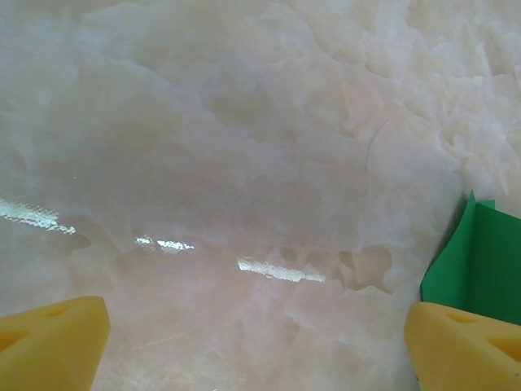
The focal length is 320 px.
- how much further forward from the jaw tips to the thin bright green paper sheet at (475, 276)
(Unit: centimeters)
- 9.7 cm.
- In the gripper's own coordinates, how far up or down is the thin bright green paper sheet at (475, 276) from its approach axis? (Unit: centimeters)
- Down: 6.6 cm.
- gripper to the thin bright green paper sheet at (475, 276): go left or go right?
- Right.
